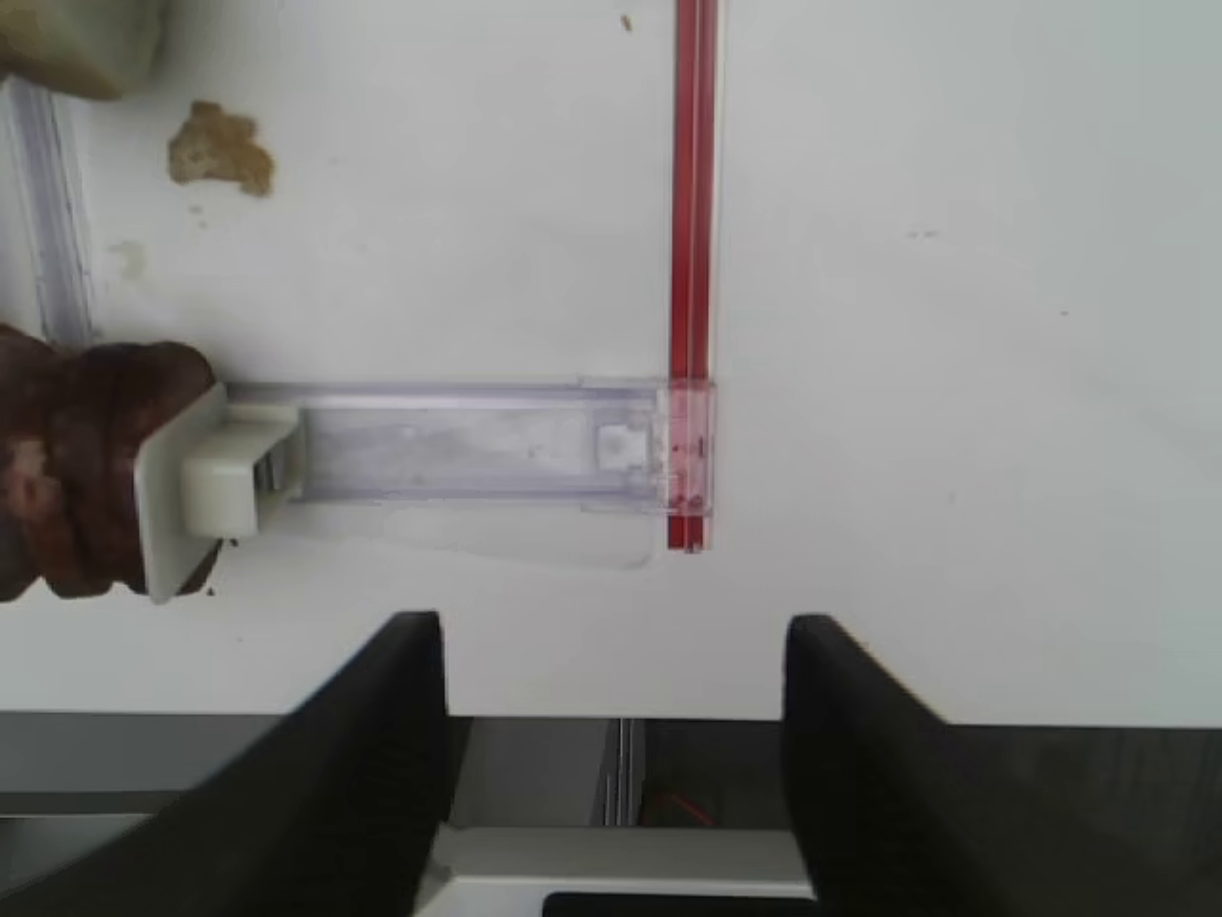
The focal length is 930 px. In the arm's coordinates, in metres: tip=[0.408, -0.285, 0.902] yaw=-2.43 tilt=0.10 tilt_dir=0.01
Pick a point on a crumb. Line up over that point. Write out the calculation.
Crumb: pixel (214, 144)
Spot straight below the gripper: (651, 392)
Offset right in the image ~ -0.110 m
Offset up in the image ~ 0.062 m
Image right, in the arm's axes = (cos(yaw), sin(yaw)) = (cos(-2.43), sin(-2.43)) = (-0.757, -0.653)
Image up, in the arm's axes = (-sin(yaw), cos(yaw)) = (0.653, -0.757)
Move = offset right * image right + offset up * image up = -0.110 * (-0.757, -0.653) + 0.062 * (0.653, -0.757) = (0.124, 0.025) m
Goal = tip + move = (0.408, -0.285) + (0.124, 0.025) = (0.532, -0.260) m
Length of the move = sqrt(0.124**2 + 0.025**2) = 0.126 m
Lined up already (within 0.02 m)? 0.126 >= 0.02, so no
